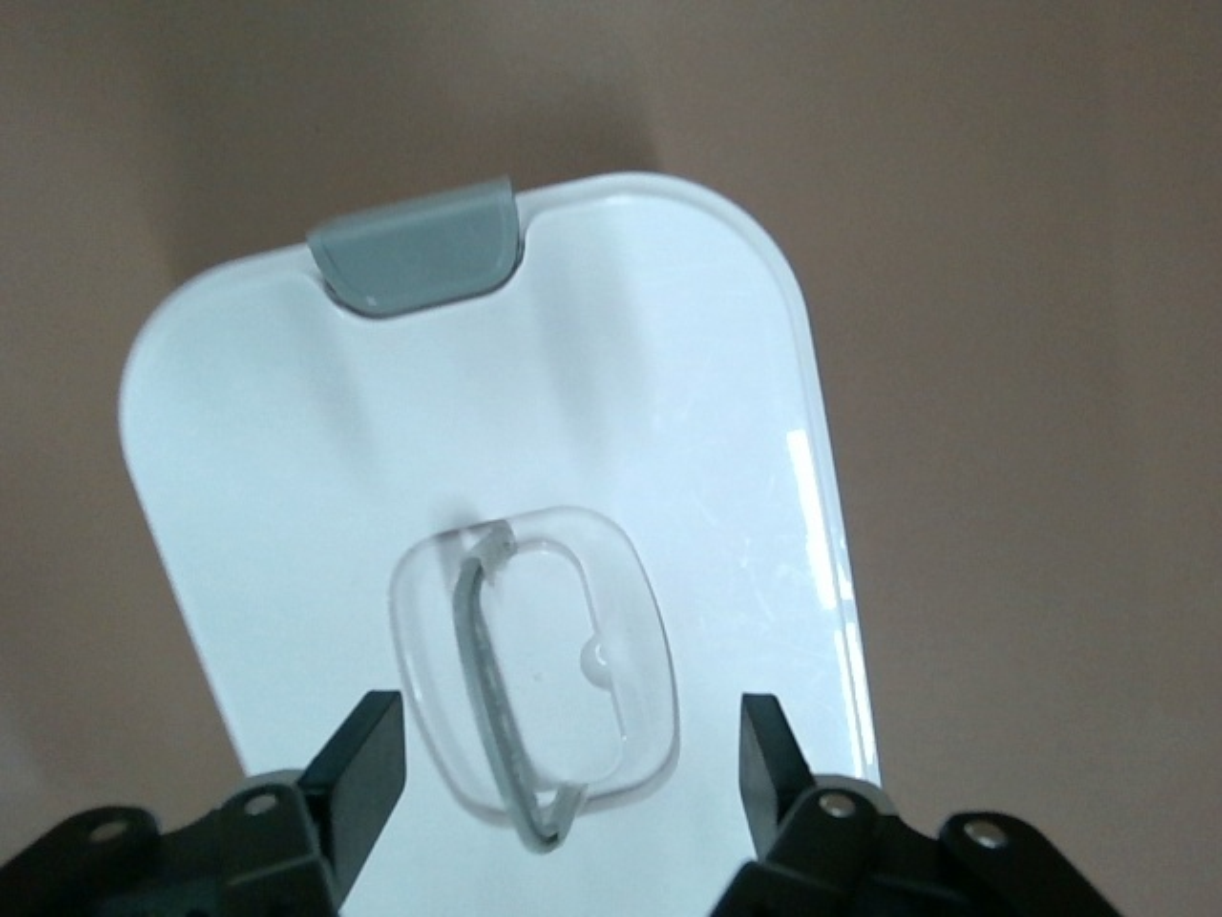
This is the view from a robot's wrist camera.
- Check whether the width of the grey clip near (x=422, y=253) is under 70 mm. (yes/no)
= Yes
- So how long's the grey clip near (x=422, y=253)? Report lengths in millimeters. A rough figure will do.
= 61
